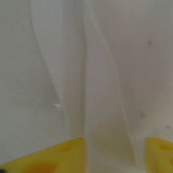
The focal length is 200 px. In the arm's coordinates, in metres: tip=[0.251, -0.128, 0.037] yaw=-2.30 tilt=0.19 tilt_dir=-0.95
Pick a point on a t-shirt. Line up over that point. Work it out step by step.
T-shirt: at (107, 119)
Going straight down, the gripper lands at: (114, 138)
Offset right in the picture ~ -0.004 m
Offset up in the picture ~ 0.010 m
Picture right, in the arm's axes = (cos(yaw), sin(yaw)) = (cos(-2.30), sin(-2.30)) = (-0.666, -0.746)
Picture up, in the arm's axes = (-sin(yaw), cos(yaw)) = (0.746, -0.666)
Move = offset right * picture right + offset up * picture up = -0.004 * (-0.666, -0.746) + 0.010 * (0.746, -0.666) = (0.010, -0.004) m
Target = tip + move = (0.251, -0.128) + (0.010, -0.004) = (0.261, -0.132) m
Distance to move = sqrt(0.010**2 + (-0.004)**2) = 0.011 m
Already lined up (within 0.02 m)? 0.011 < 0.02, so yes
